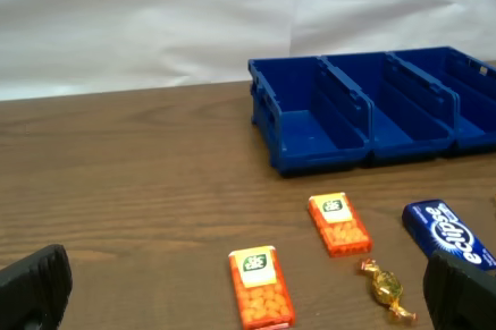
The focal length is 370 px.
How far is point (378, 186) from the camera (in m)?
0.384
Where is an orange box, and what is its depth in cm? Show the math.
Pixel: (261, 289)
Edge pixels: (236, 294), (284, 284)
Apparent size = sqrt((284 - 236)**2 + (294 - 284)**2) = 49 px
True size ~ 3.6 cm
Distance from the camera = focal length * true size / apparent size = 370 * 3.6 / 49 = 27.2 cm
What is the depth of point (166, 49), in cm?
56.0
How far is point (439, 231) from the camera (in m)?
0.297
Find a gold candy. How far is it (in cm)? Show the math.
Pixel: (387, 289)
Edge pixels: (377, 299), (400, 283)
Apparent size = sqrt((400 - 377)**2 + (299 - 283)**2) = 28 px
True size ~ 2.0 cm
Distance from the camera = focal length * true size / apparent size = 370 * 2.0 / 28 = 26.4 cm
